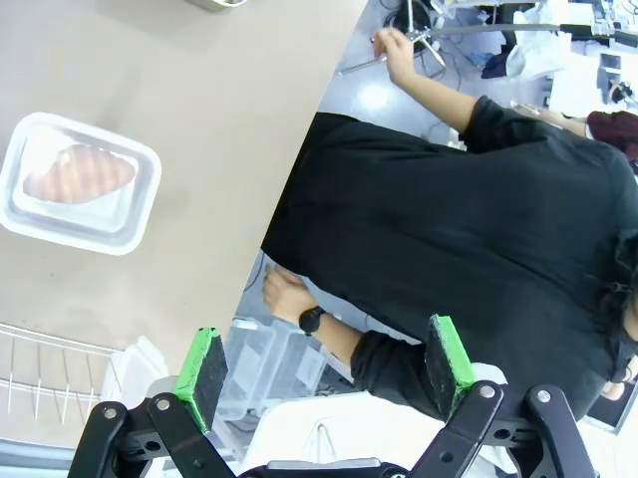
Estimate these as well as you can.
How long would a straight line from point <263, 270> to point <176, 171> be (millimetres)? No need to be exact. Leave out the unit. 1264
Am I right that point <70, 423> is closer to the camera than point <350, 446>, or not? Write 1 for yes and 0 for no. 1
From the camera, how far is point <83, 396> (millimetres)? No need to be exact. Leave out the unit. 438
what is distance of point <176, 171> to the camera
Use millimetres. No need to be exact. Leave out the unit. 464
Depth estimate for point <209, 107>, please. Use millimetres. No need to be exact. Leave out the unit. 467
